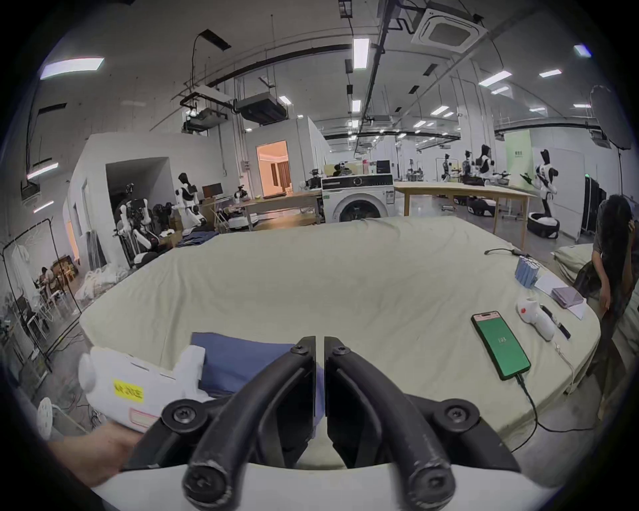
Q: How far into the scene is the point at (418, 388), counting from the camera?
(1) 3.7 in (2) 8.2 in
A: 2
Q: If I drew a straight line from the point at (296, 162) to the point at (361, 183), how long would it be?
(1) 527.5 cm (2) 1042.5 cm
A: 1
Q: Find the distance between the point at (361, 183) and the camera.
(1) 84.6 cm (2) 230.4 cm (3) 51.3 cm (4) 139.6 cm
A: 4
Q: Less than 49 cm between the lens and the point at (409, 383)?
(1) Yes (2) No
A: 1
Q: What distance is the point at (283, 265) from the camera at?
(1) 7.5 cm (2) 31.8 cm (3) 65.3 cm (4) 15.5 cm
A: 3
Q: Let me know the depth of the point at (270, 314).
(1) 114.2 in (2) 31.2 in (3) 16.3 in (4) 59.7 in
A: 3
